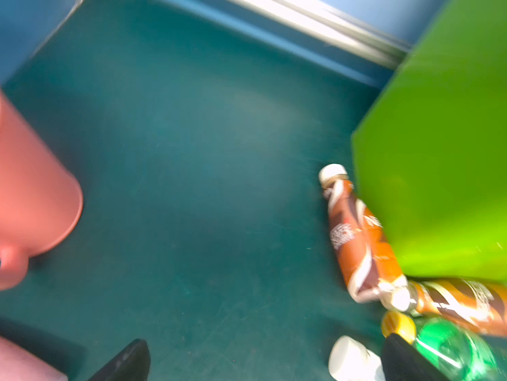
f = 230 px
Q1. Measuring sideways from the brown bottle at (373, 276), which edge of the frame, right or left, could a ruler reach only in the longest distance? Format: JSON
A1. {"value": "left"}

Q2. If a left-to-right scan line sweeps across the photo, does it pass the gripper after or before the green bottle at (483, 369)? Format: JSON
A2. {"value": "before"}

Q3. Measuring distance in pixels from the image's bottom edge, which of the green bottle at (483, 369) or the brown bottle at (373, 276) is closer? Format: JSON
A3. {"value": "the green bottle"}

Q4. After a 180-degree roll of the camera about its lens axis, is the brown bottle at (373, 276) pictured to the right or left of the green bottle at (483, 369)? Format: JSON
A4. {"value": "right"}

